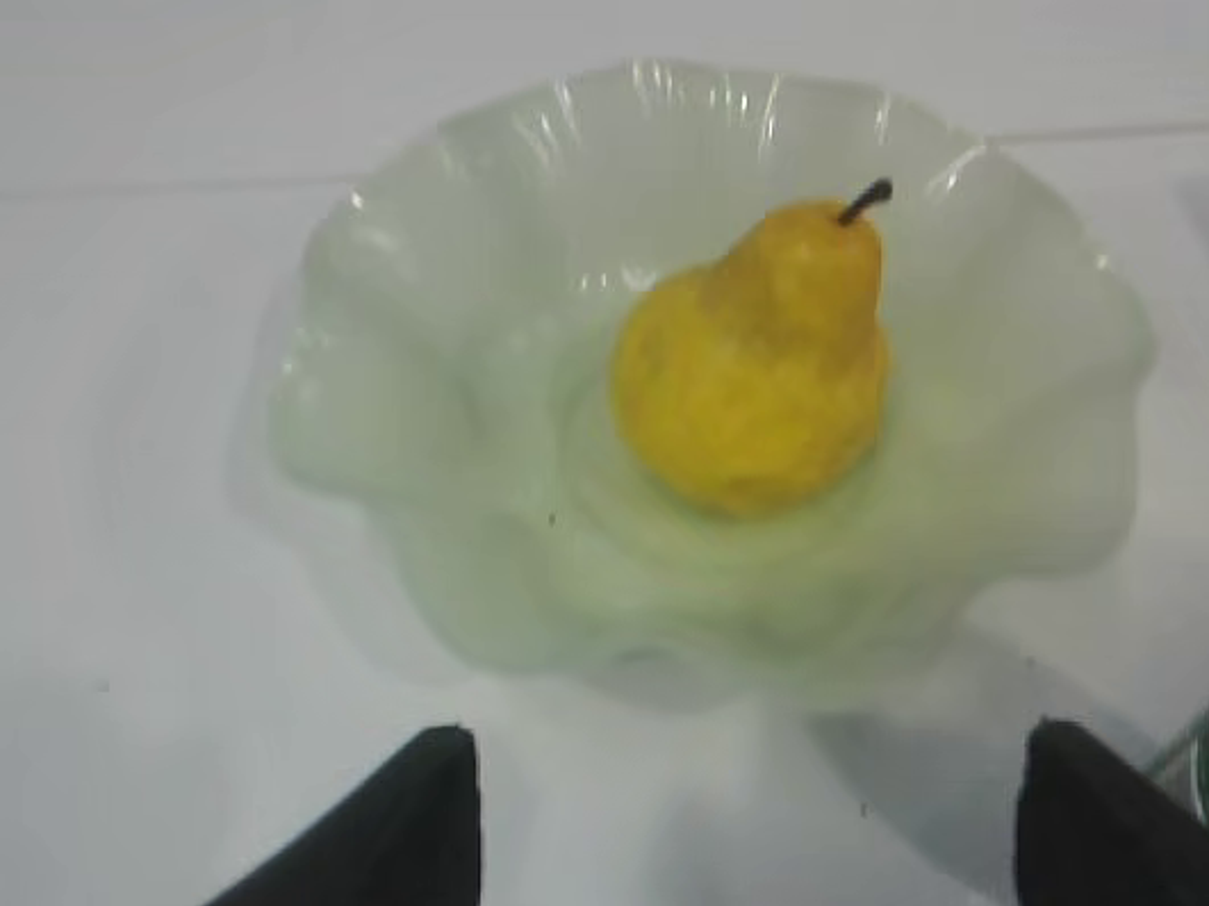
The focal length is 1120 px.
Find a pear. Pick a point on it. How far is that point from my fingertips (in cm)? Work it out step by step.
Where the fingertips would meet: pixel (750, 804), depth ≈ 12.0 cm
Pear: pixel (752, 363), depth ≈ 26.2 cm
Ahead = object depth − fingertip depth = 26.2 − 12.0 = 14.2 cm
Right of the fingertips ≈ 0.3 cm
Down from the fingertips ≈ -6.6 cm
Straight-line distance = √(ahead² + right² + down²) = √(14.2² + 0.3² + (-6.6)²) = 15.7 cm
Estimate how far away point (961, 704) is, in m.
0.28
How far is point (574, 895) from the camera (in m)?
0.25
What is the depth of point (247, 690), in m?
0.27
